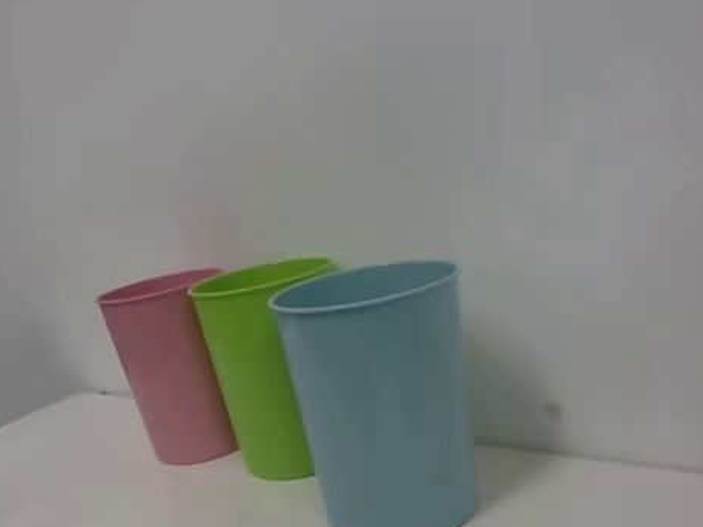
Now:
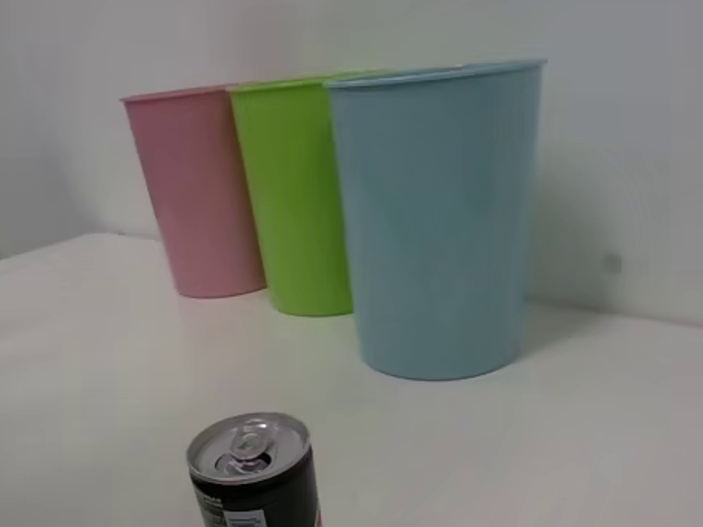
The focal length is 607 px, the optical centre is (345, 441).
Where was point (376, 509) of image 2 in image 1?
out of view
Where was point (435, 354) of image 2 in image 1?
[395, 524]
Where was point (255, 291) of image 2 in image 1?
[229, 453]
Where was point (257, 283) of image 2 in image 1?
[230, 447]
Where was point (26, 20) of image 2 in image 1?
[10, 219]
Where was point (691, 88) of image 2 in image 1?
[592, 269]
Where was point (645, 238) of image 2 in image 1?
[577, 390]
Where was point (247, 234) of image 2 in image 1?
[218, 404]
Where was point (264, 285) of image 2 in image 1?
[237, 447]
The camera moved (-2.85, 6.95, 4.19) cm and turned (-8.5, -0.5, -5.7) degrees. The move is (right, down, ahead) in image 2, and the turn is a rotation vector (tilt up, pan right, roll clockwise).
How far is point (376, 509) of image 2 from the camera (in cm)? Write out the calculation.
Match in image 1: out of view, so can't triangulate
Depth ≈ 37.3 cm
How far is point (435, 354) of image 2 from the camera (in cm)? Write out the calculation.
Match in image 1: (395, 524)
Lens distortion: small
Corrected for the turn = (395, 524) rotated by (8.5, 0.5, 5.7) degrees = (396, 438)
Disparity in y = 438 − 354 = 84 px
Pixels from centre = 438 − 441 = -3 px
Depth = (focal length × move down − pixels from centre × move ahead) / disparity = (607 × 6.95 − (-3) × 4.19) / 84 = (4218.65 − (-12.57)) / 84 = 4231.22 / 84 = 50.4 cm
